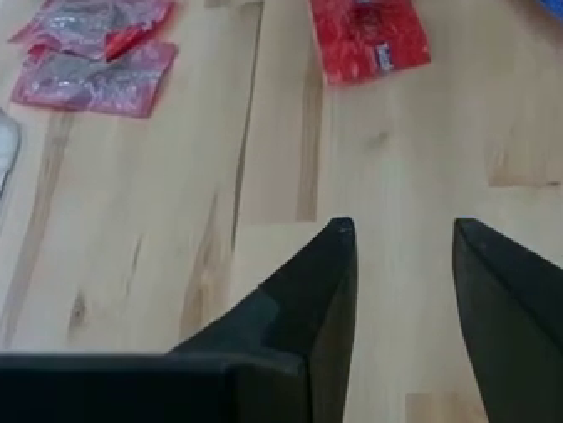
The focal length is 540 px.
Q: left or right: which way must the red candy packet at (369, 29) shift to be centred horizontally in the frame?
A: left
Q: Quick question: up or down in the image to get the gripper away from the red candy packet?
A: down
